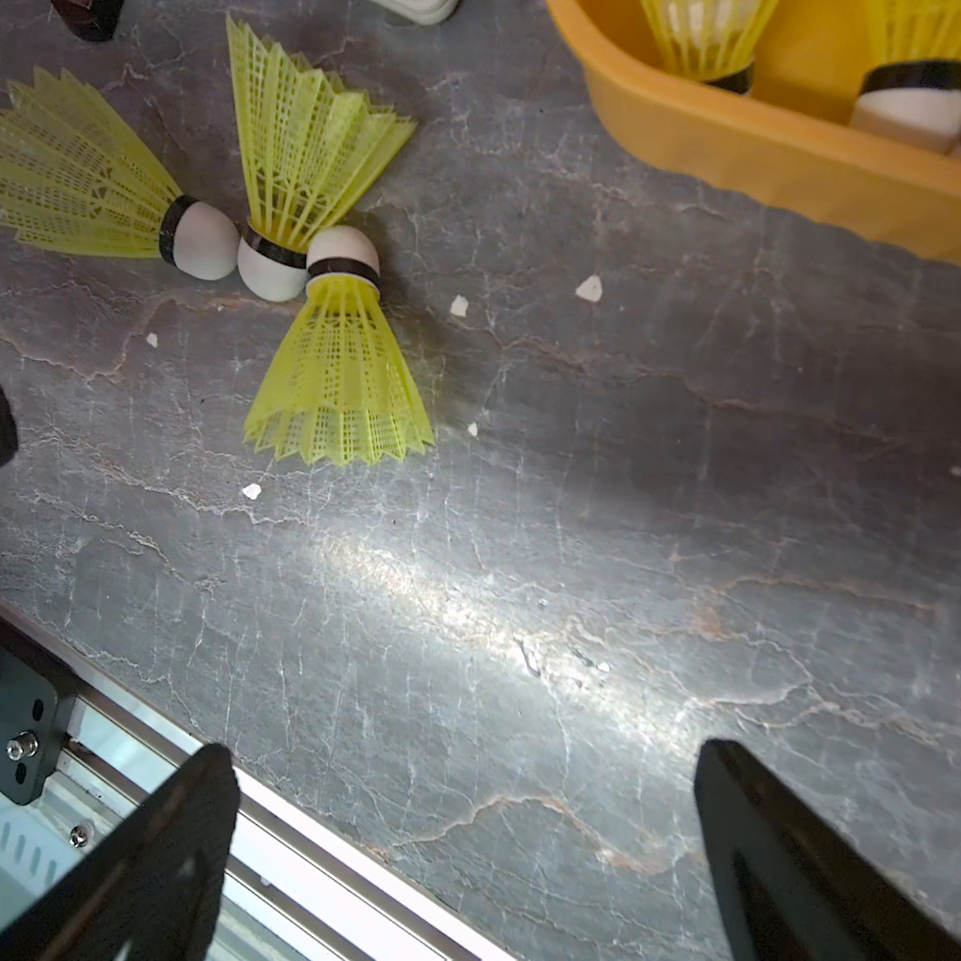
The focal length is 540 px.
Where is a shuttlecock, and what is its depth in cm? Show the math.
Location: (82, 188)
Endpoints: (50, 249), (147, 149)
Apparent size = sqrt((147 - 50)^2 + (249 - 149)^2) = 139 px
True size: about 5.2 cm
Depth = focal length * true size / apparent size = 540 * 5.2 / 139 = 20.2 cm
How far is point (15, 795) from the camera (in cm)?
27.0
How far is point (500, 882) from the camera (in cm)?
21.7
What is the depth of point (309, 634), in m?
0.23
